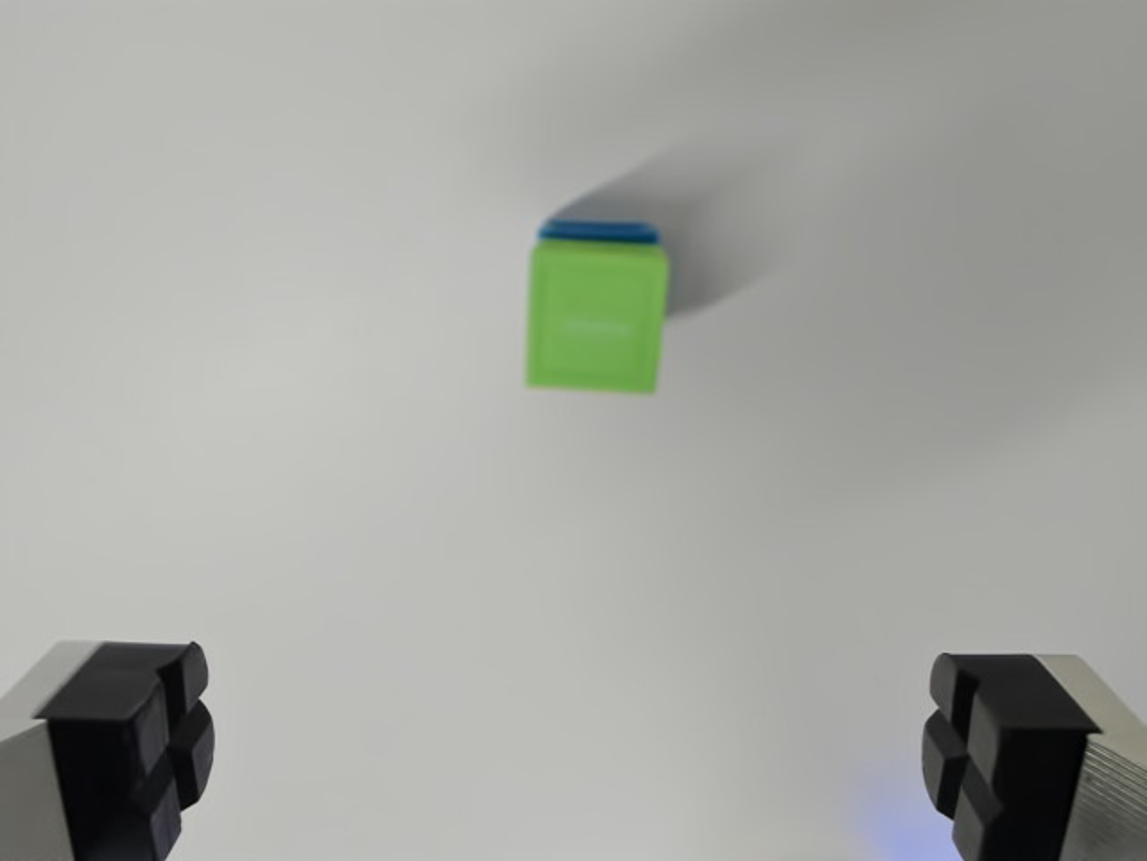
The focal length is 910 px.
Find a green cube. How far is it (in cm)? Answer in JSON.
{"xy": [595, 291], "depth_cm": 35.3}
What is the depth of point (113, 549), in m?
0.500
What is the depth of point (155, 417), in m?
0.478
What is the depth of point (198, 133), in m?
0.437
